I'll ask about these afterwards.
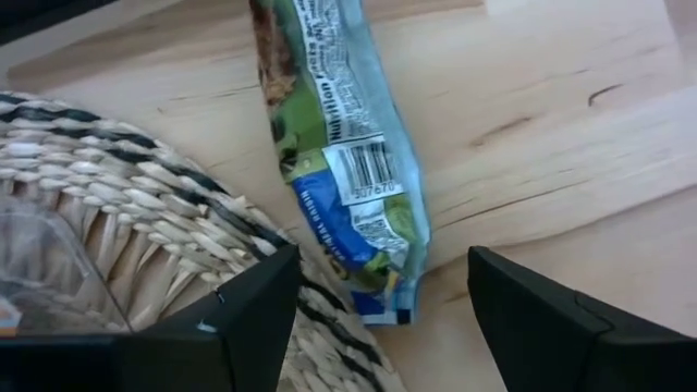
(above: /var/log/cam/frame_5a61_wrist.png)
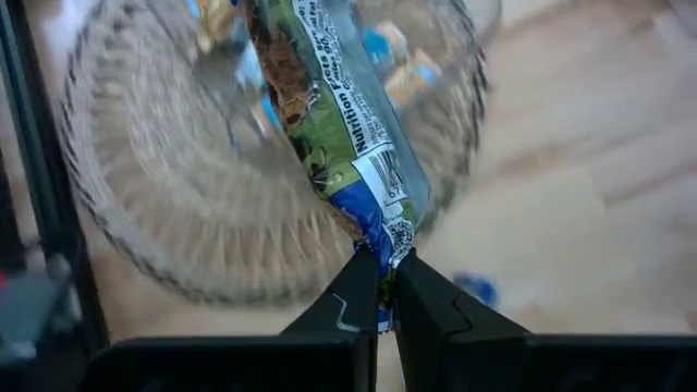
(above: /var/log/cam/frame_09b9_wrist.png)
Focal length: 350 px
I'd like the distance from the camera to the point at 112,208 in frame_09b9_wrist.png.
Its depth is about 30.0 cm.
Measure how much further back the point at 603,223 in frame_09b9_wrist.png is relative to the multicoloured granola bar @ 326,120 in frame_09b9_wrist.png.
17.7 cm more distance.
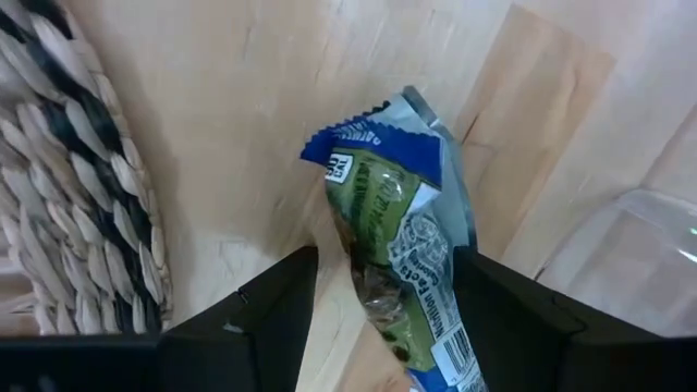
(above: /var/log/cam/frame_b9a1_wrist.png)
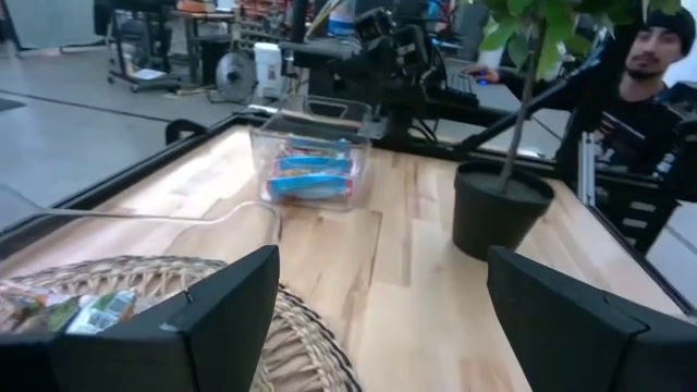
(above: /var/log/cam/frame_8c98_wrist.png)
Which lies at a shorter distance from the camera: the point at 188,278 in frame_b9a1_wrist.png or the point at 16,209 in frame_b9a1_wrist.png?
The point at 16,209 in frame_b9a1_wrist.png is the nearer one.
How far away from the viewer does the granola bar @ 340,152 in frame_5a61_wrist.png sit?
Looks like 10.2 cm.
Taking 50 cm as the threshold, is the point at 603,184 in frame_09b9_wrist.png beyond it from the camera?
No
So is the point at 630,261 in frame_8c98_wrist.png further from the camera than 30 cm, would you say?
Yes
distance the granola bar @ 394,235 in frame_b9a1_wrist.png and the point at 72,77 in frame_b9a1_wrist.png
They're about 7.3 cm apart.
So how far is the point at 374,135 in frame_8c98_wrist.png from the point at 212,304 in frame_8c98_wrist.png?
Straight line: 60.3 cm.
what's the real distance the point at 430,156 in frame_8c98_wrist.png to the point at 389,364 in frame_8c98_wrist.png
About 41.5 cm.
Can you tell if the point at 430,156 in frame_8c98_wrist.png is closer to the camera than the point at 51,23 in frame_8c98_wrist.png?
Yes
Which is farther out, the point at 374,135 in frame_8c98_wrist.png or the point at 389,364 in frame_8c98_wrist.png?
That would be the point at 374,135 in frame_8c98_wrist.png.
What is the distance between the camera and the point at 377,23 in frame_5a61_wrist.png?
Somewhere near 12.2 cm.
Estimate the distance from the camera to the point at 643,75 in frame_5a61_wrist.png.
Looks like 11.7 cm.
